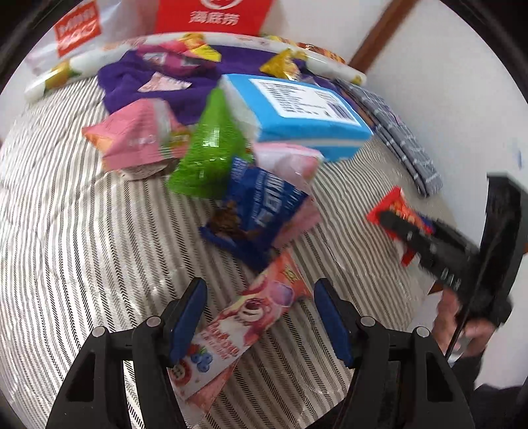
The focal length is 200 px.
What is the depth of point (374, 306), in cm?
15.8
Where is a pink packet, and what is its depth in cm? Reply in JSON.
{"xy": [144, 133], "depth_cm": 10.2}
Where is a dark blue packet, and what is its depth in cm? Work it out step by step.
Location: (259, 201)
Endpoints: (228, 250), (272, 174)
Apparent size = sqrt((272 - 228)**2 + (250 - 174)**2) = 88 px
True size ~ 5.5 cm
Depth = focal length * true size / apparent size = 200 * 5.5 / 88 = 12.5 cm
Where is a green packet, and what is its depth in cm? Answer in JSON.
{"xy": [200, 175], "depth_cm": 12.6}
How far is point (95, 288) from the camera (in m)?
0.095
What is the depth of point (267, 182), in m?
0.118
